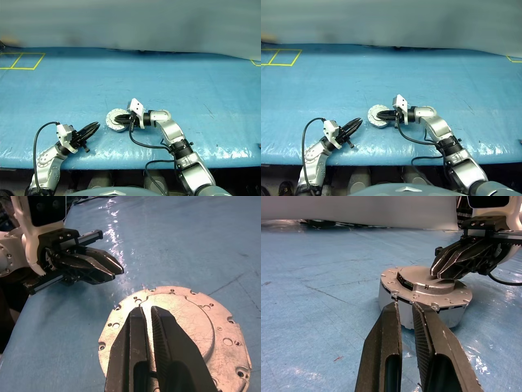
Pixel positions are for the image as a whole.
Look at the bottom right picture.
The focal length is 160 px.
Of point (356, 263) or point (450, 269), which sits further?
point (356, 263)

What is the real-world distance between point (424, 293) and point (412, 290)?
0.01m

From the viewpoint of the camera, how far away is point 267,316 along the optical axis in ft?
0.48

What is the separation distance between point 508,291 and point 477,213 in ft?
0.55

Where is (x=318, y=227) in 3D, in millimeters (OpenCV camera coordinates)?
(-247, -227, 529)

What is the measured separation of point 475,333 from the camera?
16.7cm

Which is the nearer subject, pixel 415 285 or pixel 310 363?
pixel 310 363

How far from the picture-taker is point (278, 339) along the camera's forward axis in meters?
0.13

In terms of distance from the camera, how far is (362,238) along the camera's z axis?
18.59 inches

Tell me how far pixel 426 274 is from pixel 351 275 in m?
0.12

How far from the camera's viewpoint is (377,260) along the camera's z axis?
318 mm

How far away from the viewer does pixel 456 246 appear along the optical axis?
171mm

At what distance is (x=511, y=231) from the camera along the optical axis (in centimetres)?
15.1

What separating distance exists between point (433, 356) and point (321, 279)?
0.20 m

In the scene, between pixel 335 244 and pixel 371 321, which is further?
pixel 335 244

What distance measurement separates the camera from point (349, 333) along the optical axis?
14.1cm

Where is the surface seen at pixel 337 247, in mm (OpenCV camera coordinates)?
(-122, -105, 355)
